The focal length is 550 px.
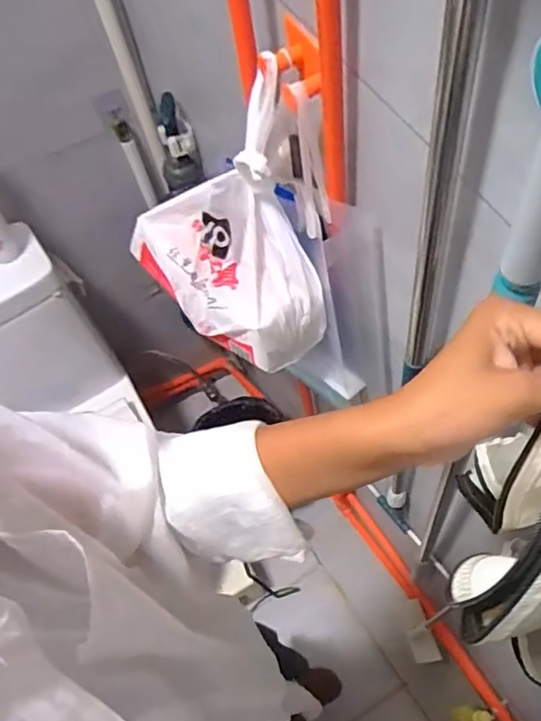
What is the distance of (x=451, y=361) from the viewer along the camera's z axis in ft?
0.93

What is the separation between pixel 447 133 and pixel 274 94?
246 mm

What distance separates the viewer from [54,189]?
49.26 inches

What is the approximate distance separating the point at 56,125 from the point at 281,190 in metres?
0.66

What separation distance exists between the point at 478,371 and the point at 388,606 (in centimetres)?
123.8

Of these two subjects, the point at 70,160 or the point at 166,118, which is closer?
the point at 166,118

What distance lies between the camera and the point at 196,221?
0.72 metres

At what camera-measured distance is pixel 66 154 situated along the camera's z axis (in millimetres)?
1227

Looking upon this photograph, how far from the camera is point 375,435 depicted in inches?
11.40

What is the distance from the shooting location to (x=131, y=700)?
0.757ft

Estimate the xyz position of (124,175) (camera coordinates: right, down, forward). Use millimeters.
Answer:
(-264, -322, 1296)

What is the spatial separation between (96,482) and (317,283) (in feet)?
1.45

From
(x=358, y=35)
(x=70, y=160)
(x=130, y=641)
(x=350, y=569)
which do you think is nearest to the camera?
(x=130, y=641)

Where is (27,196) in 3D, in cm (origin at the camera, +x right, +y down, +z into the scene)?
(-43.0, -26.2, 124.7)

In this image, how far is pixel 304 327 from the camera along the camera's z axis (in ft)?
2.30

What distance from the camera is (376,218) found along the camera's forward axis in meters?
0.66

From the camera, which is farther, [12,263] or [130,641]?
[12,263]

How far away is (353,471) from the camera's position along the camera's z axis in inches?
12.34

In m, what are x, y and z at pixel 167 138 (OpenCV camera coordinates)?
(-0.151, -0.334, 1.108)

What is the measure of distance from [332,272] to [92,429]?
40.2cm

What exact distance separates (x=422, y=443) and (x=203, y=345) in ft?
4.41

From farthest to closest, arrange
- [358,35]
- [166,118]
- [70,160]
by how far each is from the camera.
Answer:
[70,160]
[166,118]
[358,35]

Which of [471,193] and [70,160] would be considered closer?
[471,193]
